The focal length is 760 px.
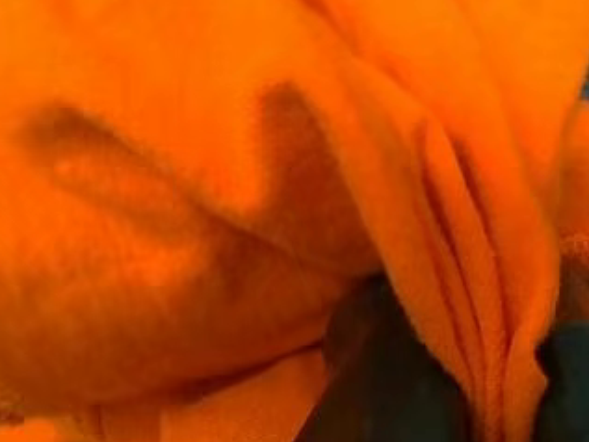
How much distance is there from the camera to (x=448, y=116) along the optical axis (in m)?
0.074

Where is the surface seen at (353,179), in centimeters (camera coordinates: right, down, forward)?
(0.5, -0.4, 6.6)

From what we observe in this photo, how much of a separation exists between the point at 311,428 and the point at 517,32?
2.11 inches

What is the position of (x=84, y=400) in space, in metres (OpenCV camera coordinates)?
(-0.024, 0.021, 0.092)

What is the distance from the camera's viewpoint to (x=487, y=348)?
2.57 inches

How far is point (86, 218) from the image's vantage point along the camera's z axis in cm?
8.0

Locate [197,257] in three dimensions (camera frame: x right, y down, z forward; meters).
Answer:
(-0.010, 0.004, 0.081)

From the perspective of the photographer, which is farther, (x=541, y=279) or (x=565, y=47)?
(x=565, y=47)

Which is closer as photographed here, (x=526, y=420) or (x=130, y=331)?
(x=526, y=420)

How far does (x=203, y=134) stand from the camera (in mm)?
73

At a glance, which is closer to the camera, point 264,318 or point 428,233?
point 428,233

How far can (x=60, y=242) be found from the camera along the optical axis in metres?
0.080

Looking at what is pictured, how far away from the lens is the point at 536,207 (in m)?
0.070

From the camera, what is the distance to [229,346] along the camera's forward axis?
9.1cm

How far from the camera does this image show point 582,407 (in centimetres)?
5.9

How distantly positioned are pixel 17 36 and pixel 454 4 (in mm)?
45

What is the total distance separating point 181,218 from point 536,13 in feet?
0.161

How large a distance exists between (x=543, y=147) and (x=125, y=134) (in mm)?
42

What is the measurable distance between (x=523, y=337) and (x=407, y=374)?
11 millimetres

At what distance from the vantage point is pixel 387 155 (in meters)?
0.066

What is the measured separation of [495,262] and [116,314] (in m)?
0.040
